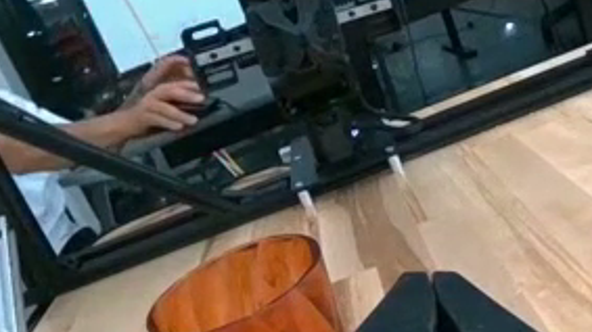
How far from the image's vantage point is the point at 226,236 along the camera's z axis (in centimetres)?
74.2

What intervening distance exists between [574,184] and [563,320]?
0.604 ft

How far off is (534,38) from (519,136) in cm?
314.5

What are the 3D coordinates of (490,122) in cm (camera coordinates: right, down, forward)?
(21.8, -4.9, 74.3)

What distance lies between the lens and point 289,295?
0.299 meters

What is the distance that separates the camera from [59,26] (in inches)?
129.10

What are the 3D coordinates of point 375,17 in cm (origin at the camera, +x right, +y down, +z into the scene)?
(7.2, -13.1, 60.3)

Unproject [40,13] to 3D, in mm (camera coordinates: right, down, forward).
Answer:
(-1148, -692, 3256)

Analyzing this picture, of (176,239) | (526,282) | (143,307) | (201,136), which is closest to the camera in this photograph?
(526,282)

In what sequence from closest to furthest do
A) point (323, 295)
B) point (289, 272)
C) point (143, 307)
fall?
point (323, 295) → point (289, 272) → point (143, 307)

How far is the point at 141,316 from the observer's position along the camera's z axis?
2.091ft

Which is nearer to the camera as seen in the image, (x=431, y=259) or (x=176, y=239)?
(x=431, y=259)

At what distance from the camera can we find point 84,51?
3317 mm

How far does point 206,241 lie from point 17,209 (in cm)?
20.3

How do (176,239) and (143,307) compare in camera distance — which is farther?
(176,239)

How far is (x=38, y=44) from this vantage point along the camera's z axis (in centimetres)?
329.2

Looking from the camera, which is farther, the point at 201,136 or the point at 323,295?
the point at 201,136

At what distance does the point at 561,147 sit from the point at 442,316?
0.575 metres

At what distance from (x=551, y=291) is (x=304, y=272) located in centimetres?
17.6

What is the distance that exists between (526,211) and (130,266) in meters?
0.455

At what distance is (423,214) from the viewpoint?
59.9 cm

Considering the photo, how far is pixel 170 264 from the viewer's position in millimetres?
735

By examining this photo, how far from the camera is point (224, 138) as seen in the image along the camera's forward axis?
1098mm
